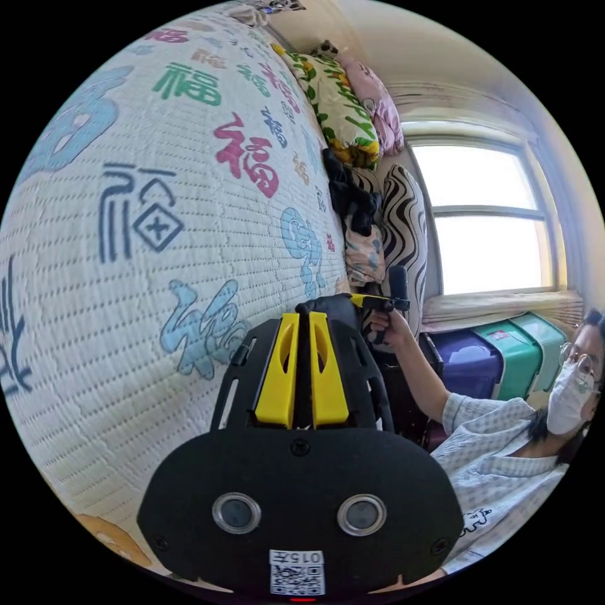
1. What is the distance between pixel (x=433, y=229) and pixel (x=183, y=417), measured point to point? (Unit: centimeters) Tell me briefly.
Close to 173 cm.
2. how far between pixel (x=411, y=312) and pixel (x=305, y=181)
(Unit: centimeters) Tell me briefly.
Roughly 71 cm in a straight line.
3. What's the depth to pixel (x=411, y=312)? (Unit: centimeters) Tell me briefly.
Close to 75 cm.
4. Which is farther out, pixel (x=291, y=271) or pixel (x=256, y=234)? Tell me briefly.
Pixel (x=291, y=271) is further away.
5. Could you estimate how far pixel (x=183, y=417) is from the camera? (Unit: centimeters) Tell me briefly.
Approximately 11 cm.
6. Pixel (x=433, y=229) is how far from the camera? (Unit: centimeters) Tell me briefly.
About 115 cm from the camera.
